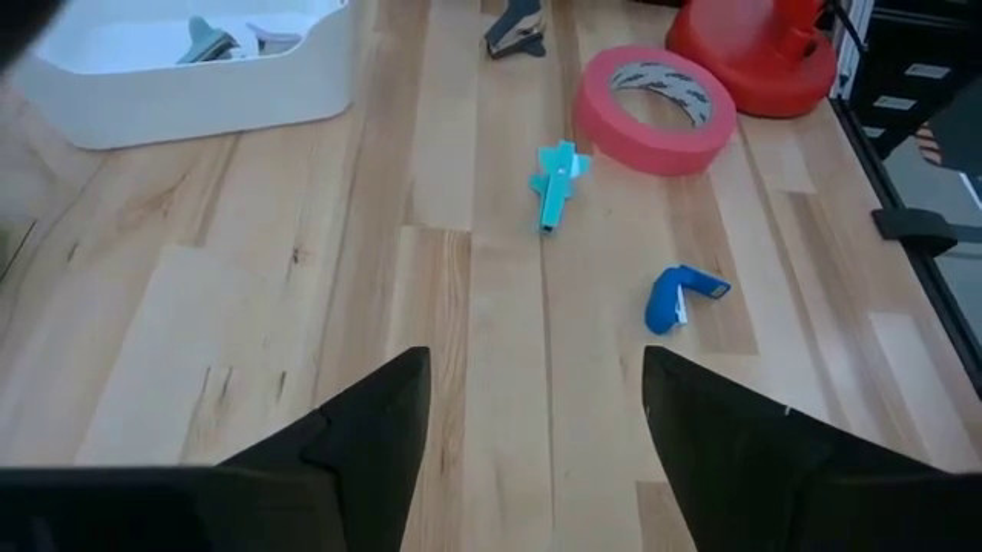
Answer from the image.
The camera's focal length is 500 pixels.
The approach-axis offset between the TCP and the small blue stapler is 174 mm.
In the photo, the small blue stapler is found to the right of the gripper.
